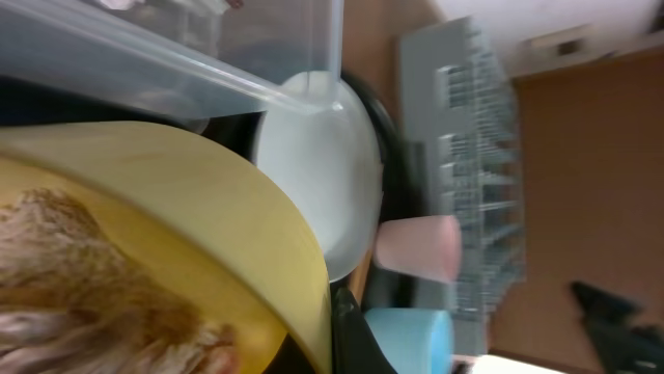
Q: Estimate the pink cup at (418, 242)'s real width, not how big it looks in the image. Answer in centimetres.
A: 6.4 cm.
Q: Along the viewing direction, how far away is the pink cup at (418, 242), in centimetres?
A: 36.4 cm.
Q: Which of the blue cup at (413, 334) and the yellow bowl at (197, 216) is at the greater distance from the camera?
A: The blue cup.
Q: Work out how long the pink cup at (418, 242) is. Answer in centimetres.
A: 9.6 cm.
